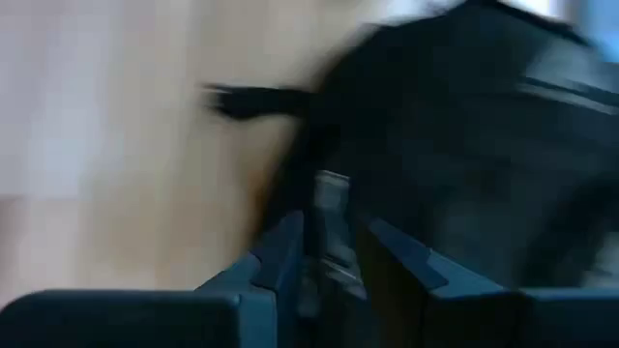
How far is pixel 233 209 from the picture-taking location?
0.837 feet

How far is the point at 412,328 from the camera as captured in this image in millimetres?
65

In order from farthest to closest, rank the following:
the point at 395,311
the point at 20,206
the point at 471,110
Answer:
1. the point at 471,110
2. the point at 20,206
3. the point at 395,311

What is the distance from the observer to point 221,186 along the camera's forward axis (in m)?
0.252

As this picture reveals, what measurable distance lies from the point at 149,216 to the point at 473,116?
0.848ft

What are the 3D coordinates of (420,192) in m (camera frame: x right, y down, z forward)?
(0.081, 0.013, 0.229)

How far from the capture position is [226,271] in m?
0.065

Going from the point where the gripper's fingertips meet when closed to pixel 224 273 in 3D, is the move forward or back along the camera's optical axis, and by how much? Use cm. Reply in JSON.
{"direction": "back", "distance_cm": 4.4}

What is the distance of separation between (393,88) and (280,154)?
10.7 cm

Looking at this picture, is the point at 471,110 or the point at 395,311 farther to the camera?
the point at 471,110

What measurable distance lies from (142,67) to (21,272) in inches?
6.12

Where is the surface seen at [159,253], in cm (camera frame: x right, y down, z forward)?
(-11.0, 5.8, 22.8)

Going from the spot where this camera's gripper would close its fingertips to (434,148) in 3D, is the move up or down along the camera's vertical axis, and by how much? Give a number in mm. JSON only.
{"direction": "up", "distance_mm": 39}

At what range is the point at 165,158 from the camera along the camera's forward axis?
234 mm

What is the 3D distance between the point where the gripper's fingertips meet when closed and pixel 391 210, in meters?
0.127

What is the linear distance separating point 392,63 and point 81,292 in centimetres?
25.4

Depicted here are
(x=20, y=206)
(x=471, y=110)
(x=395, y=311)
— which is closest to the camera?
(x=395, y=311)

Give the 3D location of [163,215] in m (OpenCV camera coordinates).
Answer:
(-0.108, 0.030, 0.232)

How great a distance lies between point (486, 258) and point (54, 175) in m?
0.299

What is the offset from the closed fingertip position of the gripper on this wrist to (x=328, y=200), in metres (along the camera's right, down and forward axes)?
(0.003, -0.001, 0.111)

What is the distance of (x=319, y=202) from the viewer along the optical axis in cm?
22.0

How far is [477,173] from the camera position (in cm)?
23.3

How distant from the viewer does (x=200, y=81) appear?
9.80 inches

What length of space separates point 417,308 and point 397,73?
21.8 cm

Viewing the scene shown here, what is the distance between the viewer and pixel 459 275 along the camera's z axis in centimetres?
6.3

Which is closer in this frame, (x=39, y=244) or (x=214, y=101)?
(x=39, y=244)

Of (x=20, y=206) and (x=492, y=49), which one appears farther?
(x=492, y=49)
